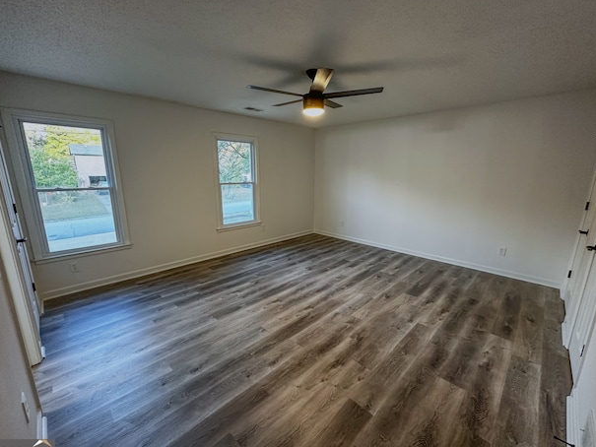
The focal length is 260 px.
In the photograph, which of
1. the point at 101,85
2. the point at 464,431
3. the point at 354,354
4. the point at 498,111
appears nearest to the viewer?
the point at 464,431

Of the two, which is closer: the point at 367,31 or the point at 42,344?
the point at 367,31

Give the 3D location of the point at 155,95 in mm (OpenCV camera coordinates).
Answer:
(-1920, -1713, 3510)

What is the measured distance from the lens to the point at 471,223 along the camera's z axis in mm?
4135

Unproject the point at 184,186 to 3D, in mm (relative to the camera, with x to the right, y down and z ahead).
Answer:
(-1821, -591, 4180)

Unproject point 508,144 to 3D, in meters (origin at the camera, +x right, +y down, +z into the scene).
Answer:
(2.99, -1.12, 3.66)

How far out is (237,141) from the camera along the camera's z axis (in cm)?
478

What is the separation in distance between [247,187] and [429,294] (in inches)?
141

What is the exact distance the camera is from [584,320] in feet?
6.53

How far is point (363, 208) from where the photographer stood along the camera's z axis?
216 inches

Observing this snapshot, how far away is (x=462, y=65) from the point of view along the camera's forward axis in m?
2.44

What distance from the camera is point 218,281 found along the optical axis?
3.70 m

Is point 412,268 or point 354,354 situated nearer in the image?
point 354,354

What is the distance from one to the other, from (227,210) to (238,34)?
3.22 meters

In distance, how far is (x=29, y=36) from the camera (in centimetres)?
197

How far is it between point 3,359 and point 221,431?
3.77ft

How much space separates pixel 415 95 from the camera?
11.1 ft

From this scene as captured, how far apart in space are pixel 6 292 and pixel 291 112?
4064mm

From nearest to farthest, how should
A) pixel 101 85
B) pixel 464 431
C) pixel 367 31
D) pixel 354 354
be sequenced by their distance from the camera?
pixel 464 431
pixel 367 31
pixel 354 354
pixel 101 85

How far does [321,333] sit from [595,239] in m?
2.67

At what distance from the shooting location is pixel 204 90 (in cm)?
325

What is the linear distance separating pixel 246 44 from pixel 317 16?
683 millimetres
